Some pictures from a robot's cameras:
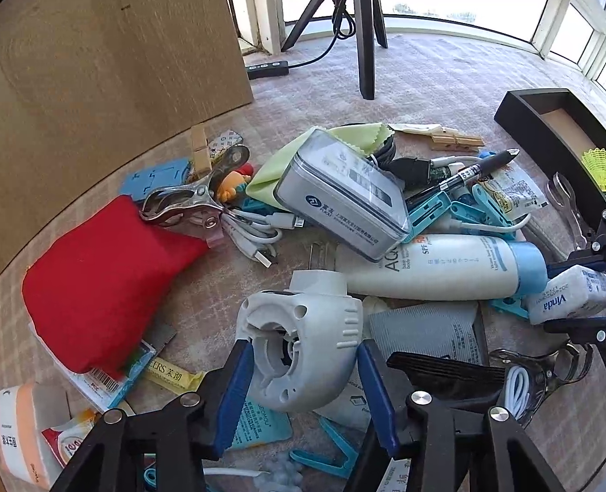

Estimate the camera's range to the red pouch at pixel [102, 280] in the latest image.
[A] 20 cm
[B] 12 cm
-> B
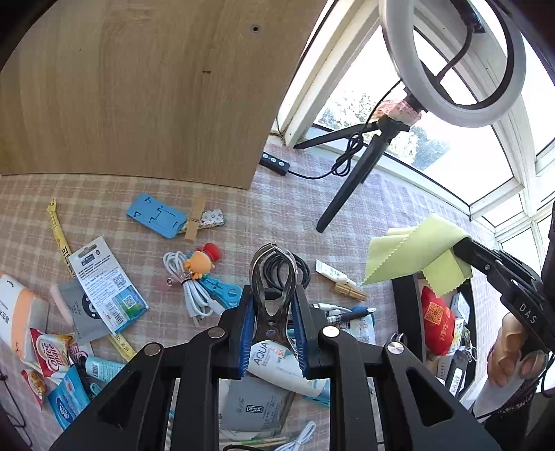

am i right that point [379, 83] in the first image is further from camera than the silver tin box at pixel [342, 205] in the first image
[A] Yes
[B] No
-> A
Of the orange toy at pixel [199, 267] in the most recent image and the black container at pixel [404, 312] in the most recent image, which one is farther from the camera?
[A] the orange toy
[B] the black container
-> B
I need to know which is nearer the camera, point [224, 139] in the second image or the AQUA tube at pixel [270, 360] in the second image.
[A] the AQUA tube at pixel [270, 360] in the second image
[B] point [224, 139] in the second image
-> A
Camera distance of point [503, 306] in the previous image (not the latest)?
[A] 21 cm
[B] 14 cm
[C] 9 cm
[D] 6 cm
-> B
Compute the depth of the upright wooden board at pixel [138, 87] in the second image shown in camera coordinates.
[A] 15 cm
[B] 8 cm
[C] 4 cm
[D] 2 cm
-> A
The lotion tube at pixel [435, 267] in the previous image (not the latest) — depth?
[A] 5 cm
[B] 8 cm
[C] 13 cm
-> C
